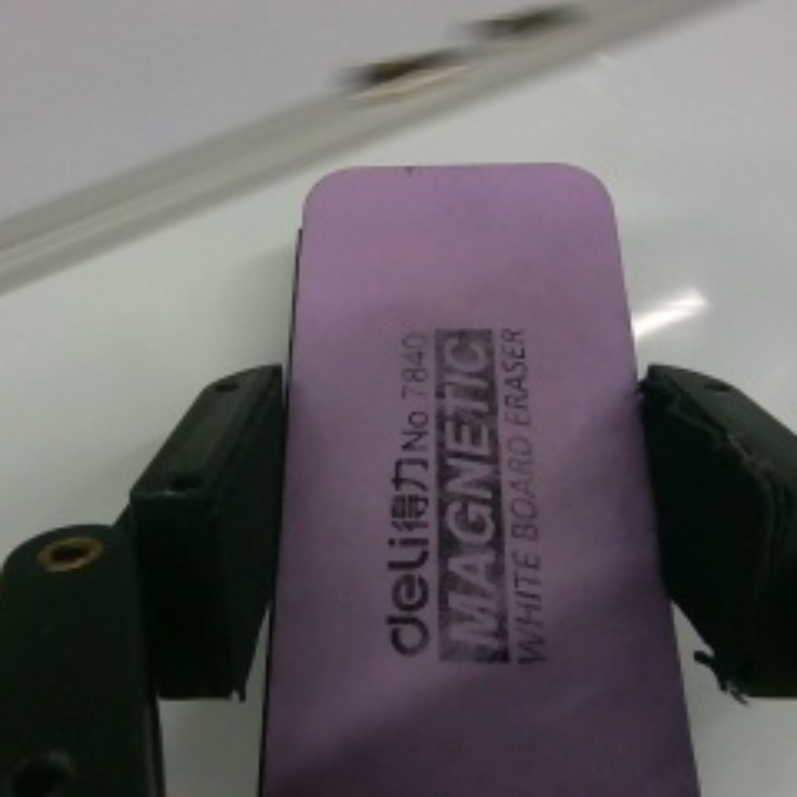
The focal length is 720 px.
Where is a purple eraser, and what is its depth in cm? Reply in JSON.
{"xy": [476, 659], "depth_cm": 7.9}
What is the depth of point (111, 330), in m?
0.142
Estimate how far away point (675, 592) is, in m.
0.082
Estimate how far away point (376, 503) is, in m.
0.086
